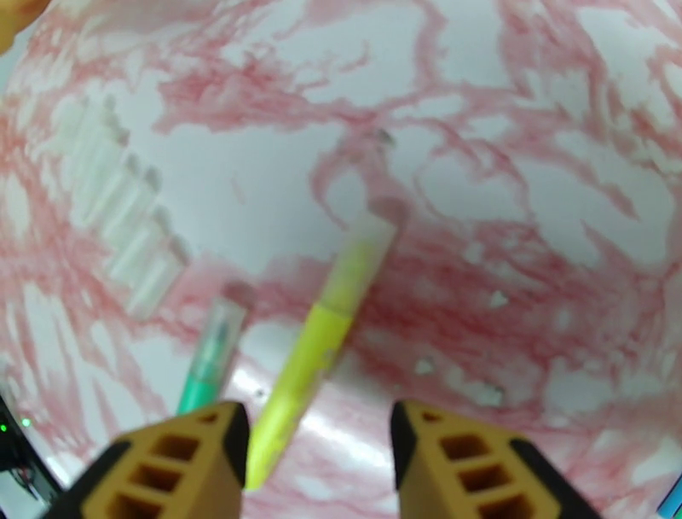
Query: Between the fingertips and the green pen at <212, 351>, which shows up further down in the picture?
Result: The fingertips
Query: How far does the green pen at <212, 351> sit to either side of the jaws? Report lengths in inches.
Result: Left by 1.8 in
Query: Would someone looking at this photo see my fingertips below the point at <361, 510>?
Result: No
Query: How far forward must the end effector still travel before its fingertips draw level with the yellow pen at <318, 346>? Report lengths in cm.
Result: 3.4 cm
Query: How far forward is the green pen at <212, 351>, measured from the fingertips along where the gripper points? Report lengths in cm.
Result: 4.3 cm
